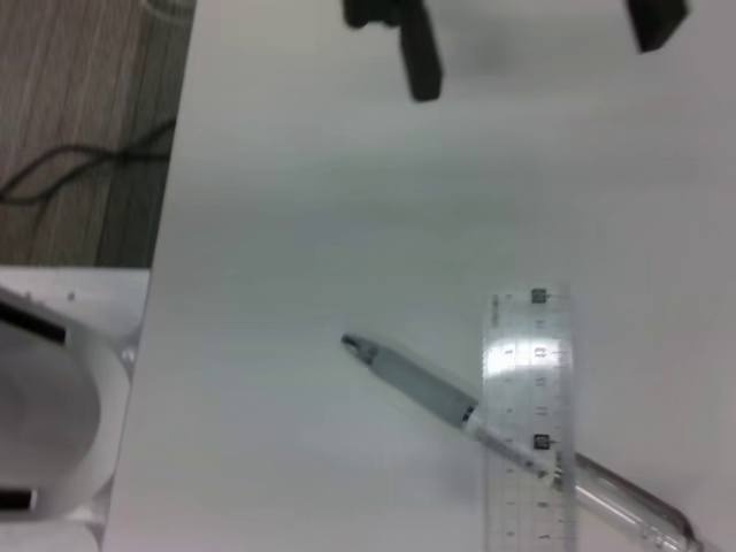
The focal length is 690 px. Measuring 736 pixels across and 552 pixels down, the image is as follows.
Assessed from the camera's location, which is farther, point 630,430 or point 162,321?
point 162,321

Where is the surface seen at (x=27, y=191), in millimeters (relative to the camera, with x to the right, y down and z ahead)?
(-602, -149, 1215)

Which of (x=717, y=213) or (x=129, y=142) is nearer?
(x=717, y=213)

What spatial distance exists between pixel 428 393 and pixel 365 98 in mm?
132

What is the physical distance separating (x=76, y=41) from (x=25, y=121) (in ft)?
0.58

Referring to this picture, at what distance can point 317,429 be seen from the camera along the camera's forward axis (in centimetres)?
25.7

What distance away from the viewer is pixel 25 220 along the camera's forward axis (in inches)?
47.21

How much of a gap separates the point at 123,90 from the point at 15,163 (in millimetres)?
229

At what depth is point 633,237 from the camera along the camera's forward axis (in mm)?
266

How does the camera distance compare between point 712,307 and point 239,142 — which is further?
point 239,142

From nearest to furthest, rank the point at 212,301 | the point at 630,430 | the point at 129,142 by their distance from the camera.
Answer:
the point at 630,430 → the point at 212,301 → the point at 129,142

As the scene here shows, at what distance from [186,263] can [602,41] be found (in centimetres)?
19.7

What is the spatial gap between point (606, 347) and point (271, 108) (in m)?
0.17

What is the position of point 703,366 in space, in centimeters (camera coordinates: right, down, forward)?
(11.5, 3.1, 24.7)

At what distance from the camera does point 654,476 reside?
0.779ft

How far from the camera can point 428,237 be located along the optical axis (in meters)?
0.28

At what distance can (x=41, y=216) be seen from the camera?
119.3 centimetres

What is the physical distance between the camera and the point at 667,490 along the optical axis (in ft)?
0.77

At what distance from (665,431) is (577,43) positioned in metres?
0.16

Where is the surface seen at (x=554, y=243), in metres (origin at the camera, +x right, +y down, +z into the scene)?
(0.069, -0.013, 0.269)

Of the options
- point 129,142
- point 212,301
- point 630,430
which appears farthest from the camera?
point 129,142

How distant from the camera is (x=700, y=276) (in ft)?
0.84

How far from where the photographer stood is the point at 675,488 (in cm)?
23.5
